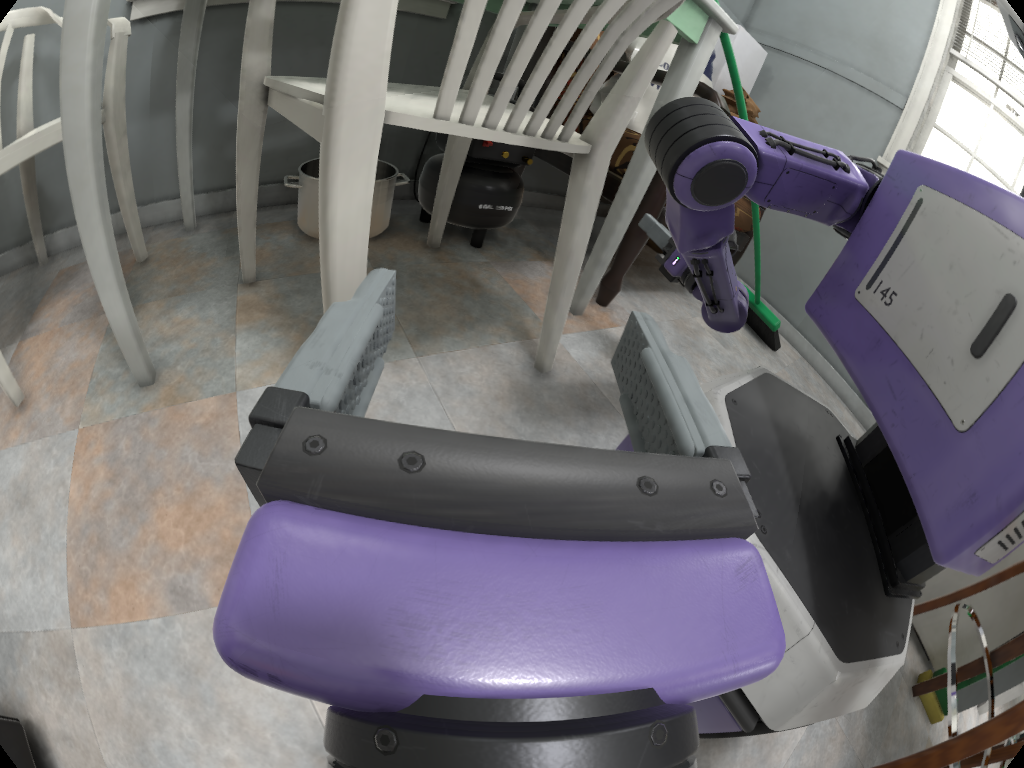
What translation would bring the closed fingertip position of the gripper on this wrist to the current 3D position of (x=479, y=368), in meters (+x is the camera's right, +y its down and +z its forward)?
(-0.056, 0.000, 0.503)

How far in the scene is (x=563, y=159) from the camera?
974 mm

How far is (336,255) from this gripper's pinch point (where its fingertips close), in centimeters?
23.4

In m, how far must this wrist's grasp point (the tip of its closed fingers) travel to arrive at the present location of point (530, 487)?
0.10

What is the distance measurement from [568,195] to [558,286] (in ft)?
0.48

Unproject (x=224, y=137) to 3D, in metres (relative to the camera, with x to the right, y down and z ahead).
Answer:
(-0.777, -0.666, 0.653)

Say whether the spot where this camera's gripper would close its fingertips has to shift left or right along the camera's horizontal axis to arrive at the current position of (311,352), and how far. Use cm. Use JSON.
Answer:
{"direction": "left", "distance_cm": 5.3}

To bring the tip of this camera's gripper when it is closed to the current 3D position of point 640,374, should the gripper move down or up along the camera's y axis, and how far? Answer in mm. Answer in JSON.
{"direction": "down", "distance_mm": 23}

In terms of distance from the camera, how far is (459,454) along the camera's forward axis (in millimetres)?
65

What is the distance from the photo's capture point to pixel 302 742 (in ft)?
0.68

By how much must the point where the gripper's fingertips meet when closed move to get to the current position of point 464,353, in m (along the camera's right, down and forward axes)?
(-0.085, -0.028, 0.519)

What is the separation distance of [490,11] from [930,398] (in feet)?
4.00

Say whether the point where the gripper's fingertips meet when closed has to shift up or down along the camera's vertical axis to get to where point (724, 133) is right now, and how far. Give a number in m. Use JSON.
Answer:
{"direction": "up", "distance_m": 0.174}

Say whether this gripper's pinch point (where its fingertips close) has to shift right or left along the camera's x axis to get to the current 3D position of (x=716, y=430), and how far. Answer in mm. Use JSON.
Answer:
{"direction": "right", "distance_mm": 59}

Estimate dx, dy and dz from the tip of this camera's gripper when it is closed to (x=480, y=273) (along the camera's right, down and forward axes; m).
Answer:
(-0.076, -0.242, 0.740)

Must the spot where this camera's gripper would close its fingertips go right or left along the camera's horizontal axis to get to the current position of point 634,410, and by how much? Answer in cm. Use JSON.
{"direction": "right", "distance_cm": 4.5}

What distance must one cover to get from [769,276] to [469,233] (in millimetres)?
1343

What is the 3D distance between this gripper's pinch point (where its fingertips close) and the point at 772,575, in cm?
27.8

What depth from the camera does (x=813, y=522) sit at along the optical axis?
0.27 m

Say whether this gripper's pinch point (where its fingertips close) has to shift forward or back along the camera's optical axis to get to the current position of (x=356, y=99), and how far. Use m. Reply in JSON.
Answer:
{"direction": "forward", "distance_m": 0.070}
